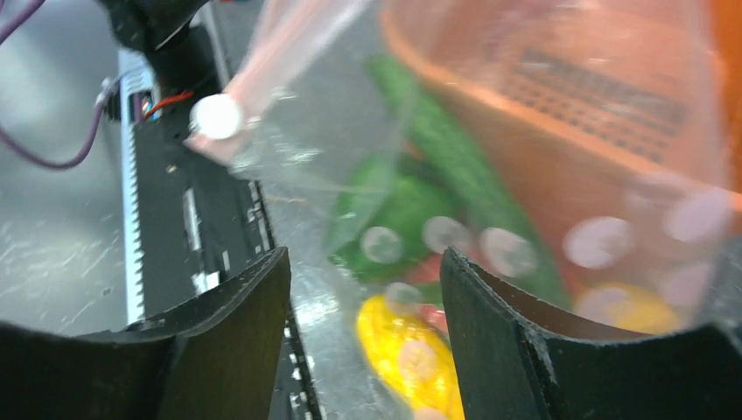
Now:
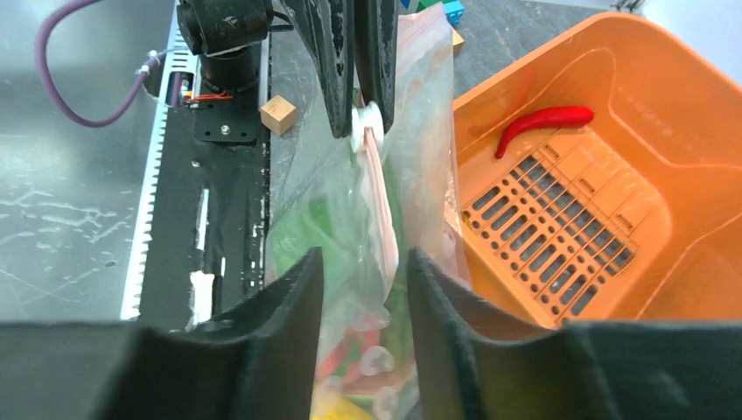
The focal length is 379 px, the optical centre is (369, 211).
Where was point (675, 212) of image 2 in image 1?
[723, 44]
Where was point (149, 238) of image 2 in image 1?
[140, 255]
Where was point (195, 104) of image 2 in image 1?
[158, 112]
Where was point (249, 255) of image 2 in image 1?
[251, 241]
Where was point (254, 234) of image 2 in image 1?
[251, 219]
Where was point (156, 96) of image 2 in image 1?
[118, 121]
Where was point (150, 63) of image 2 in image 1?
[105, 92]
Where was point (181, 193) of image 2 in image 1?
[164, 201]
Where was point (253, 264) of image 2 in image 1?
[257, 249]
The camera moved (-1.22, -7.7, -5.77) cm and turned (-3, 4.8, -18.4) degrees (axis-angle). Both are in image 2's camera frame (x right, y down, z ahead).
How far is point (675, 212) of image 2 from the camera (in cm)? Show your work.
In image 1: (723, 44)
Lens distortion: small
With the camera's turn undone = (723, 44) rotated by (3, -4.8, 18.4) degrees = (707, 143)
Shift in y = 143 - 212 = -69 px
Pixels from centre = 143 - 211 = -68 px
Depth = (focal length × move down - pixels from centre × move ahead) / shift = (379 × (-7.7) - (-68) × (-5.77)) / (-69) = (-2918.3 - 392.36) / (-69) = -3310.66 / (-69) = 48.0 cm
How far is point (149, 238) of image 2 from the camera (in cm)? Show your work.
In image 1: (140, 255)
Lens distortion: small
With the camera's turn undone = (140, 255) rotated by (3, -4.8, 18.4) degrees = (95, 153)
Shift in y = 153 - 238 = -85 px
Pixels from centre = 153 - 211 = -58 px
Depth = (focal length × move down - pixels from centre × move ahead) / shift = (379 × (-7.7) - (-58) × (-5.77)) / (-85) = (-2918.3 - 334.66) / (-85) = -3252.96 / (-85) = 38.3 cm
